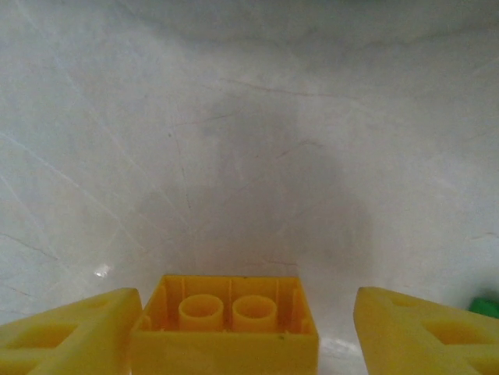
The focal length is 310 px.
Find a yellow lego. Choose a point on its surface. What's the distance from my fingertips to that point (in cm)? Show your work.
Where the fingertips would meet: pixel (247, 304), depth ≈ 9.3 cm
Yellow lego: pixel (201, 324), depth ≈ 8.4 cm
Ahead = object depth − fingertip depth = 8.4 − 9.3 = -0.9 cm
Right of the fingertips ≈ -1.3 cm
Down from the fingertips ≈ 0.2 cm
Distance = √(ahead² + right² + down²) = √((-0.9)² + (-1.3)² + 0.2²) = 1.6 cm
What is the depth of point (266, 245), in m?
0.104
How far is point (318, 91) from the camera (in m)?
0.094
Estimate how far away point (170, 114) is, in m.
0.096
